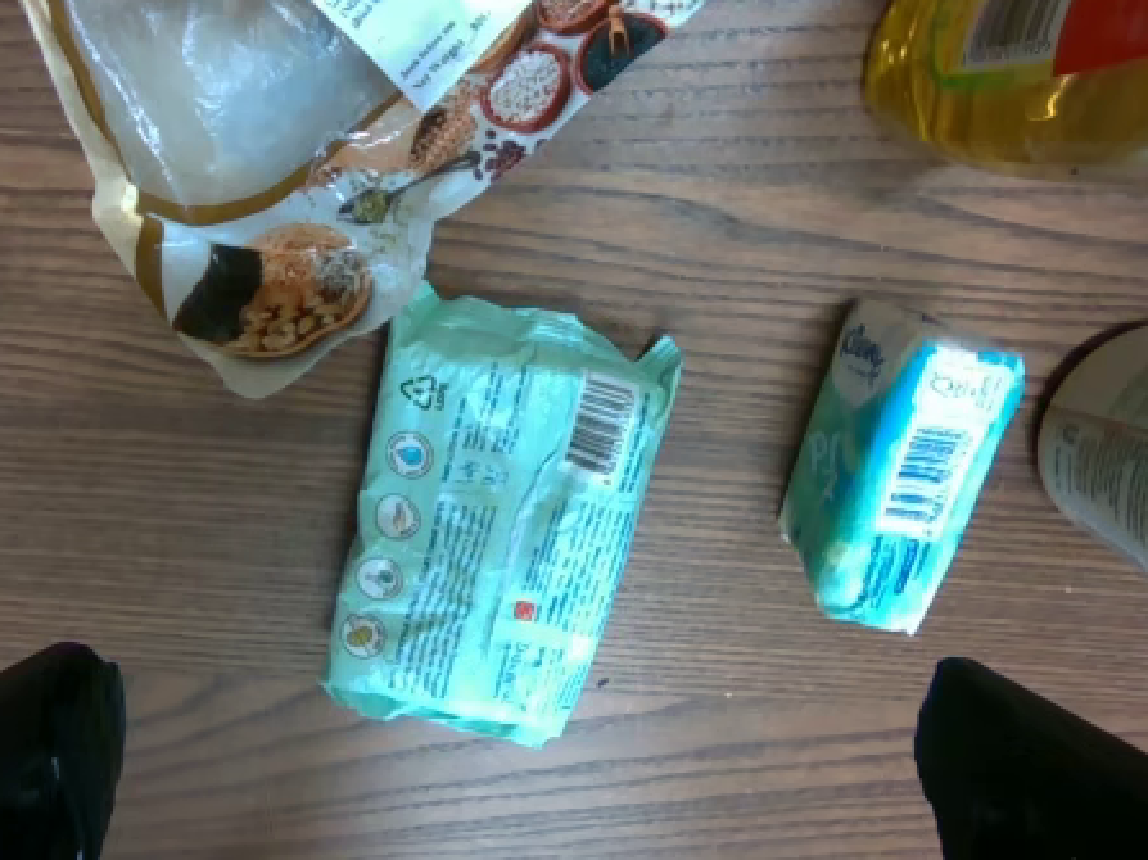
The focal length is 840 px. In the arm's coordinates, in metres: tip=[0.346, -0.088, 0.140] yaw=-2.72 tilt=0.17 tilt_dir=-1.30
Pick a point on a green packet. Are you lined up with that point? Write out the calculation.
Green packet: pixel (520, 419)
Going straight down, the gripper lands at: (498, 392)
Offset right in the image ≈ 0.007 m
Offset up in the image ≈ -0.007 m
Image right, in the arm's axes = (cos(yaw), sin(yaw)) = (cos(-2.72), sin(-2.72)) = (-0.912, -0.409)
Image up, in the arm's axes = (-sin(yaw), cos(yaw)) = (0.409, -0.912)
Move = offset right × image right + offset up × image up = 0.007 × (-0.912, -0.409) + (-0.007) × (0.409, -0.912) = (-0.009, 0.004) m
Target = tip + move = (0.346, -0.088) + (-0.009, 0.004) = (0.337, -0.084) m
Length of the move = √((-0.009)² + 0.004²) = 0.010 m
Lined up (within 0.02 m)? 0.010 < 0.02, so yes
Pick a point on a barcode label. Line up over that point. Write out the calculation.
Barcode label: pixel (604, 419)
Going straight down, the gripper lands at: (498, 392)
Offset right in the image ≈ 0.029 m
Offset up in the image ≈ -0.007 m
Image right, in the arm's axes = (cos(yaw), sin(yaw)) = (cos(-2.72), sin(-2.72)) = (-0.912, -0.409)
Image up, in the arm's axes = (-sin(yaw), cos(yaw)) = (0.409, -0.912)
Move = offset right × image right + offset up × image up = 0.029 × (-0.912, -0.409) + (-0.007) × (0.409, -0.912) = (-0.029, -0.005) m
Target = tip + move = (0.346, -0.088) + (-0.029, -0.005) = (0.317, -0.093) m
Length of the move = √((-0.029)² + (-0.005)²) = 0.029 m
Lined up before moving (within 0.02 m)? 0.029 ≥ 0.02, so no
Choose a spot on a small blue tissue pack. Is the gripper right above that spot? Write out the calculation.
Small blue tissue pack: pixel (925, 386)
Going straight down, the gripper lands at: (498, 392)
Offset right in the image ≈ 0.097 m
Offset up in the image ≈ 0.010 m
Image right, in the arm's axes = (cos(yaw), sin(yaw)) = (cos(-2.72), sin(-2.72)) = (-0.912, -0.409)
Image up, in the arm's axes = (-sin(yaw), cos(yaw)) = (0.409, -0.912)
Move = offset right × image right + offset up × image up = 0.097 × (-0.912, -0.409) + 0.010 × (0.409, -0.912) = (-0.084, -0.049) m
Target = tip + move = (0.346, -0.088) + (-0.084, -0.049) = (0.262, -0.137) m
Length of the move = √((-0.084)² + (-0.049)²) = 0.097 m
Lined up (within 0.02 m)? 0.097 ≥ 0.02, so no
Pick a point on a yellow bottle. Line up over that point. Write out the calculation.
Yellow bottle: pixel (1090, 55)
Going straight down, the gripper lands at: (498, 392)
Offset right in the image ≈ 0.096 m
Offset up in the image ≈ 0.077 m
Image right, in the arm's axes = (cos(yaw), sin(yaw)) = (cos(-2.72), sin(-2.72)) = (-0.912, -0.409)
Image up, in the arm's axes = (-sin(yaw), cos(yaw)) = (0.409, -0.912)
Move = offset right × image right + offset up × image up = 0.096 × (-0.912, -0.409) + 0.077 × (0.409, -0.912) = (-0.056, -0.109) m
Target = tip + move = (0.346, -0.088) + (-0.056, -0.109) = (0.290, -0.197) m
Length of the move = √((-0.056)² + (-0.109)²) = 0.123 m
Lined up before moving (within 0.02 m)? 0.123 ≥ 0.02, so no
